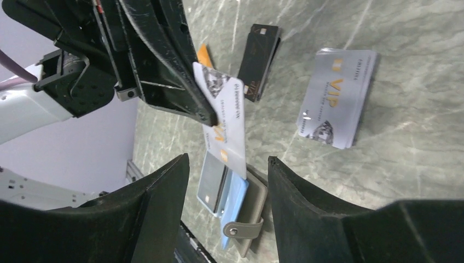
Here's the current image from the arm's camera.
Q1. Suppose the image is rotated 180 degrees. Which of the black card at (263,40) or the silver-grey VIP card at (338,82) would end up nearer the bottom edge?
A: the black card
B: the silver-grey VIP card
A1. A

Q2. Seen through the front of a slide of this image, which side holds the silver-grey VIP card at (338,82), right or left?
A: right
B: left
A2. A

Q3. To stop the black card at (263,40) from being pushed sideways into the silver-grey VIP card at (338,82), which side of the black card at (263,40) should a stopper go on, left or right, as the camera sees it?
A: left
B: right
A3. B

